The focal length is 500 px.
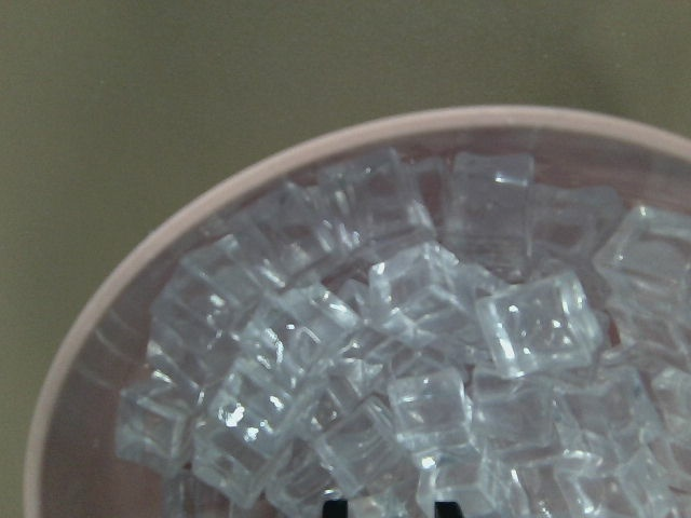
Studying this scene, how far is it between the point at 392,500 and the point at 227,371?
0.07 meters

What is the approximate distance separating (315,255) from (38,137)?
12.7 cm

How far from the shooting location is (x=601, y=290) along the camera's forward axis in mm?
132

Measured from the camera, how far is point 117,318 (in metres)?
0.11

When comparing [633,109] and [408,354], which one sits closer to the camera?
[408,354]

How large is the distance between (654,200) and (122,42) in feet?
0.56

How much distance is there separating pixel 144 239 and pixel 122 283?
10.8cm

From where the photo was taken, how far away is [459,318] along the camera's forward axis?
139 millimetres

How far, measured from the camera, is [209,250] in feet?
0.39

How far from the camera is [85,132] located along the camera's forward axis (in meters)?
0.18

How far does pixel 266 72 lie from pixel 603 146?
121 millimetres

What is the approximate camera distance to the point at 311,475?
0.525 ft

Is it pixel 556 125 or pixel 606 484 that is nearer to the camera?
pixel 556 125

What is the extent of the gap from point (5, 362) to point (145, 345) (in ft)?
0.38

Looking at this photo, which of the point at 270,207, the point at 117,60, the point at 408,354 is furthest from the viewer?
the point at 117,60

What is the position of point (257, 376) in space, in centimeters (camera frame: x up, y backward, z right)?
(-3.1, -13.2, -2.4)

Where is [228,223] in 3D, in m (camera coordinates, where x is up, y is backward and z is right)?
(0.008, -0.119, -0.028)

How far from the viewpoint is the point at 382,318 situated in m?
0.14

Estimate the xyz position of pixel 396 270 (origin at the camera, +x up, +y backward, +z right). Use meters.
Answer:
(-0.003, -0.136, 0.014)

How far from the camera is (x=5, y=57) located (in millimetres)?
175

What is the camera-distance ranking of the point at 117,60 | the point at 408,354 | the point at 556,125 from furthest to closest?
the point at 117,60
the point at 408,354
the point at 556,125

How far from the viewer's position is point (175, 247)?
104 mm

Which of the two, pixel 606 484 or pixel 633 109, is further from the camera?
pixel 633 109
